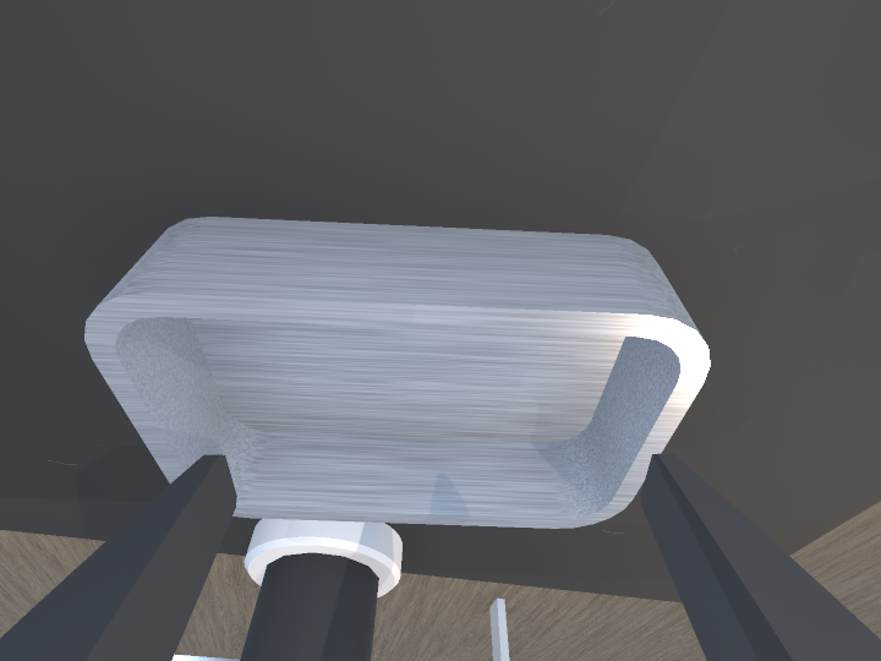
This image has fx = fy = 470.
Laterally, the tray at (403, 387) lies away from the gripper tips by 1.4 centimeters left.
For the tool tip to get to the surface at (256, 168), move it 5.2 centimeters left, 5.2 centimeters up and 6.6 centimeters forward.
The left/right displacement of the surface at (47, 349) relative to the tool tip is 15.1 centimeters left.
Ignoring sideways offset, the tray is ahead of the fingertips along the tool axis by 8.2 centimeters.
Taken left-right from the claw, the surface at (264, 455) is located 7.4 centimeters left.
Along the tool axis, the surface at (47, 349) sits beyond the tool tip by 8.4 centimeters.
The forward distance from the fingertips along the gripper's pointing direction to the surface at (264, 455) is 7.8 centimeters.
